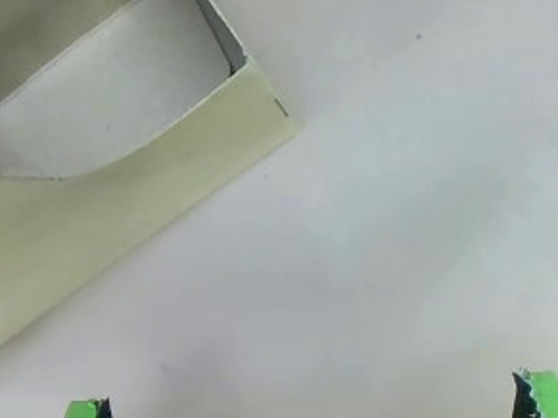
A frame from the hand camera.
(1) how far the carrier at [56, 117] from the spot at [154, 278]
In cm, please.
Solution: 8 centimetres
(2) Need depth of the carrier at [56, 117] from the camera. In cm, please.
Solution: 27 centimetres
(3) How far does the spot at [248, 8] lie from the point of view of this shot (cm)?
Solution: 26 centimetres
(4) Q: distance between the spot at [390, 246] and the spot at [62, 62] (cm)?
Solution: 15 centimetres
